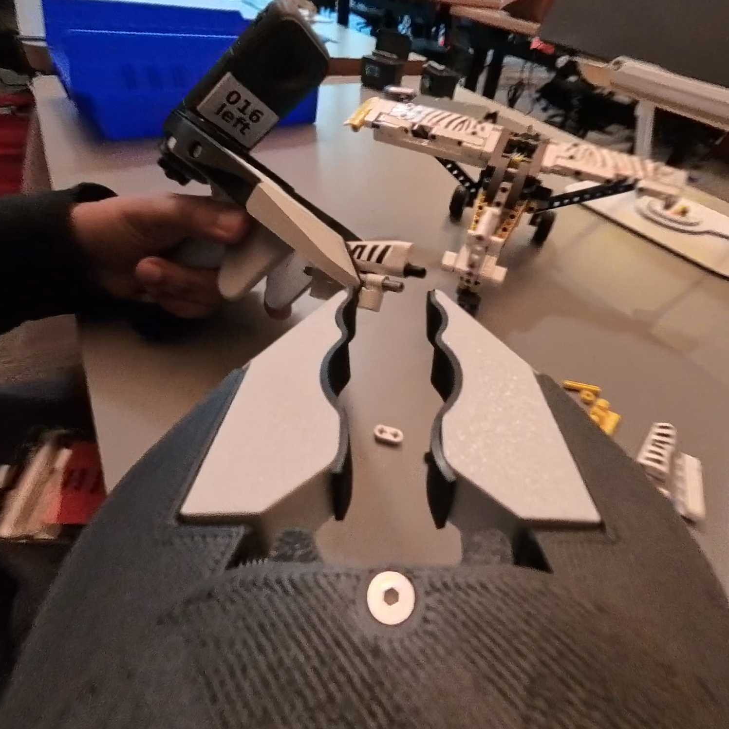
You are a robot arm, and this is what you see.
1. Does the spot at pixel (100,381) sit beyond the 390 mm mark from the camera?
no
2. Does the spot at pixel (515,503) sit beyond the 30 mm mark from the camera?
yes
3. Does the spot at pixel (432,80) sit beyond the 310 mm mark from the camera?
yes
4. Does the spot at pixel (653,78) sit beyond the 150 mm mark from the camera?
yes
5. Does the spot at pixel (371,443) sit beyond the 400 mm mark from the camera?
no
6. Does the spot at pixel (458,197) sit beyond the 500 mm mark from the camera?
no
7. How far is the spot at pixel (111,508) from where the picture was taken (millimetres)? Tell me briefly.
The distance from the camera to the spot at pixel (111,508) is 70 mm.
